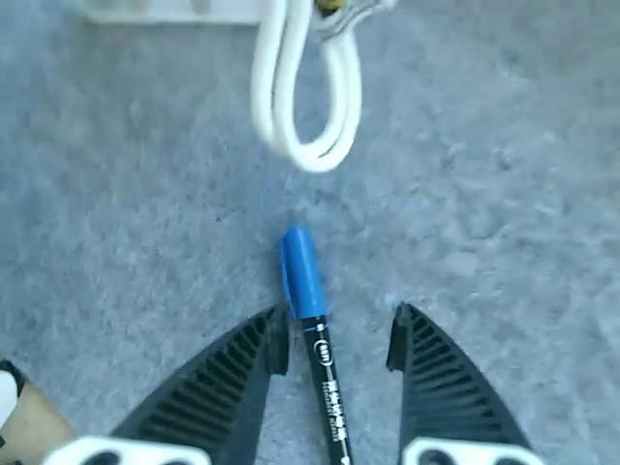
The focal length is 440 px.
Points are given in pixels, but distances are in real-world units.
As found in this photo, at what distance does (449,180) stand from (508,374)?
0.092 metres

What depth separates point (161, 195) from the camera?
21.8 cm

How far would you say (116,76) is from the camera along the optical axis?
0.236 metres

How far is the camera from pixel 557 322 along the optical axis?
19.5 cm

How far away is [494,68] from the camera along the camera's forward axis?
226mm

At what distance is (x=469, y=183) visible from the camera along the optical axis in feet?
0.693

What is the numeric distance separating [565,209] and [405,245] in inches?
3.04

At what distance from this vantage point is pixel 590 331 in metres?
0.193

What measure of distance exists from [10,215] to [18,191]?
0.013 m

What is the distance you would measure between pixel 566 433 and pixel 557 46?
187mm

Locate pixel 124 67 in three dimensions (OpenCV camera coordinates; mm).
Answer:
(-106, -89, 237)

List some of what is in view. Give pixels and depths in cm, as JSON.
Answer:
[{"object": "blue pen", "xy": [301, 273], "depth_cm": 19.5}]

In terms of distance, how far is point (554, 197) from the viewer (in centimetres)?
20.8

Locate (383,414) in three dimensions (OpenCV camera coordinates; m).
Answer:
(0.027, 0.078, 0.190)

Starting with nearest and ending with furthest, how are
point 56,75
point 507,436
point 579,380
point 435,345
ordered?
point 507,436
point 435,345
point 579,380
point 56,75

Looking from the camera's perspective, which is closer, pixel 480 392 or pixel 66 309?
pixel 480 392

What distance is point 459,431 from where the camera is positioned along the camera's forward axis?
0.081 metres

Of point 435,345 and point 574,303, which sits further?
point 574,303
